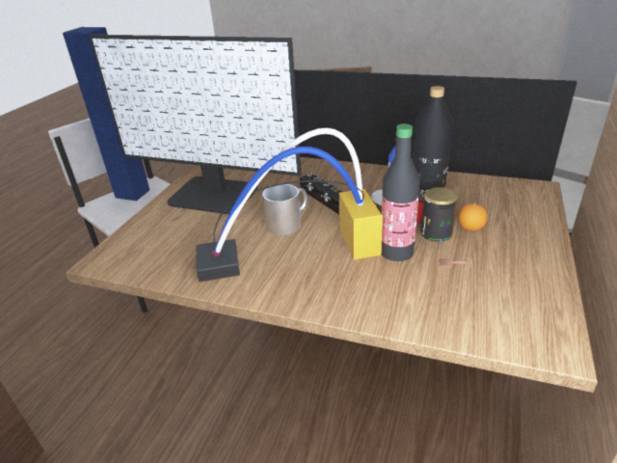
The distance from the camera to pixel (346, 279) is 102.2 cm.
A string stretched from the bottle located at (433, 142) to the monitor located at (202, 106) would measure 57.7 cm.
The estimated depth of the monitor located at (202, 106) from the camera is 120.5 cm.
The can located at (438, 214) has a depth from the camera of 107.0 cm.
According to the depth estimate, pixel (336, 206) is 123.2 cm from the camera.
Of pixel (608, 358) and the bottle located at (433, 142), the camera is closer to pixel (608, 358).
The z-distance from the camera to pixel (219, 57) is 111.7 cm.
